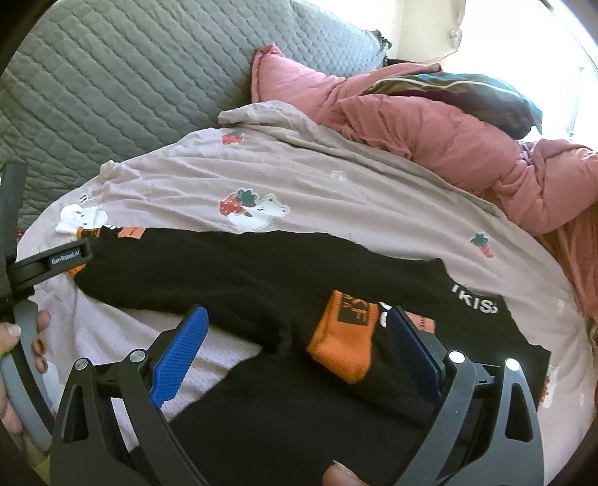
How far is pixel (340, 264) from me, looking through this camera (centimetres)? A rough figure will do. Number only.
26
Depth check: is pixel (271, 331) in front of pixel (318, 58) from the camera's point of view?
yes
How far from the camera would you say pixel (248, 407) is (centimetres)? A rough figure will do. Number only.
14
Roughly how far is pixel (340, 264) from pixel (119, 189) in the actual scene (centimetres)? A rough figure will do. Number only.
40
